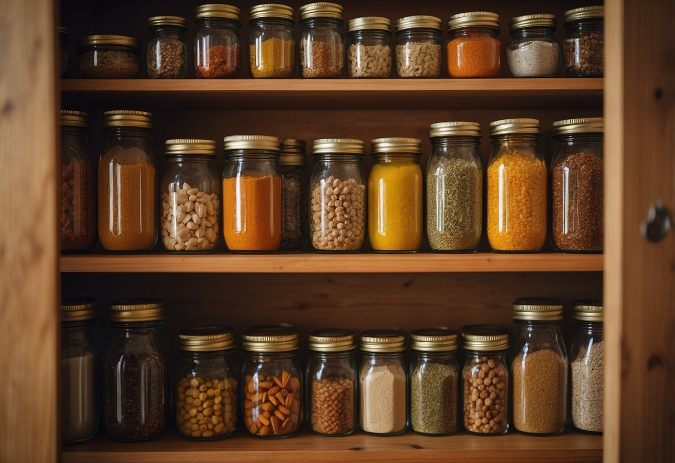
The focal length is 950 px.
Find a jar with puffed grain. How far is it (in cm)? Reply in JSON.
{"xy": [338, 196], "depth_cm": 113.9}
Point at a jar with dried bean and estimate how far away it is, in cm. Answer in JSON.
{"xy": [190, 196], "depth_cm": 113.9}
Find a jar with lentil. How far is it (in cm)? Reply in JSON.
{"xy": [127, 182], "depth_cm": 113.3}
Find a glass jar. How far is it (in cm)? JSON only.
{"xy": [79, 370], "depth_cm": 112.4}
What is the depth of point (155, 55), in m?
1.152
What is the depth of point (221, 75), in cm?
114.8
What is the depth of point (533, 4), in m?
1.252
